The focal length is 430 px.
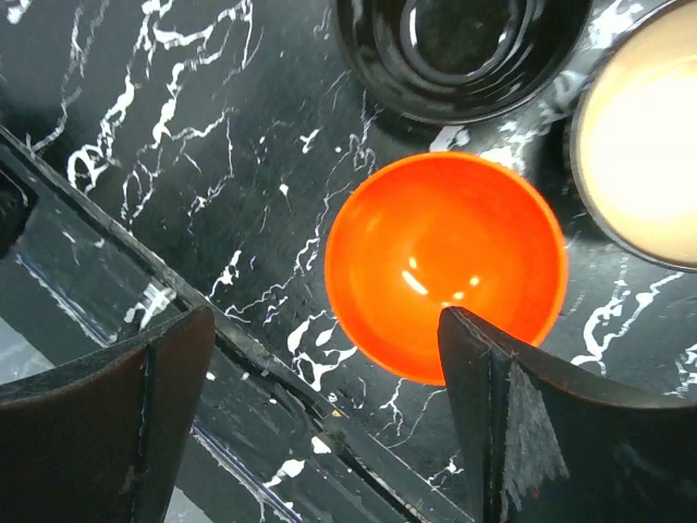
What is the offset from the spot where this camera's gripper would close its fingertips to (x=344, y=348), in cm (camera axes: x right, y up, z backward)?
(0.5, -3.7, -13.3)

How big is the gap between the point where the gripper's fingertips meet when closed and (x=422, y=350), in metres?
0.095

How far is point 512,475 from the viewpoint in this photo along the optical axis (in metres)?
0.088

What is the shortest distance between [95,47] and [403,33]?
0.212m

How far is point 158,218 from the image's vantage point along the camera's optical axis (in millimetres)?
299

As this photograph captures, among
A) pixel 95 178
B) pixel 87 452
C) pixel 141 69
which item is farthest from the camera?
pixel 95 178

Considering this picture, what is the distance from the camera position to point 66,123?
0.999 ft

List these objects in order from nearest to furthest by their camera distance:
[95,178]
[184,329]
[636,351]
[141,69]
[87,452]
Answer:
[87,452] < [184,329] < [636,351] < [141,69] < [95,178]

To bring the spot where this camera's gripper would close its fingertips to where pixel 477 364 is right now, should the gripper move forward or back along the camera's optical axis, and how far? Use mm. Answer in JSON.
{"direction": "back", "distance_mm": 41}

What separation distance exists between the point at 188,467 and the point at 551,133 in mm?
339

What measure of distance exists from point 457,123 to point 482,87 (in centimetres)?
4.3

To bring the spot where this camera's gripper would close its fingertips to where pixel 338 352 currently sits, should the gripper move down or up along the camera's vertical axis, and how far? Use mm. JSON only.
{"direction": "down", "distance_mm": 41}

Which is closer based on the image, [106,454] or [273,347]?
[106,454]

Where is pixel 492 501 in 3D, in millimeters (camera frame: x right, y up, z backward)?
(34, -55, -100)

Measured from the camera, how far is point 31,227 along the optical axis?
32.9 centimetres

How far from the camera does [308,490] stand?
1.007ft

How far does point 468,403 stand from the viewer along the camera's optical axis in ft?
0.381

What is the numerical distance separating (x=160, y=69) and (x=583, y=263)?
29.0 centimetres

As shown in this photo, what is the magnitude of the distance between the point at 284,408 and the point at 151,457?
0.213m

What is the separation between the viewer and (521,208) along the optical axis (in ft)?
0.648

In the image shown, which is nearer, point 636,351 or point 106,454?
point 106,454

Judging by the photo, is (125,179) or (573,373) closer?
(573,373)

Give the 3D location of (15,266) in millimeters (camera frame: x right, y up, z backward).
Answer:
(-266, -1, -338)

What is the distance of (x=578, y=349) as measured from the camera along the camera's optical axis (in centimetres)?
24.7

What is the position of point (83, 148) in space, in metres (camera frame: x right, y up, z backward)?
(-0.191, 0.084, -0.305)

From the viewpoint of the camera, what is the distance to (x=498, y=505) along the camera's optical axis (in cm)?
9.6

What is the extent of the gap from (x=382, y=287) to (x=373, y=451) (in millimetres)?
127
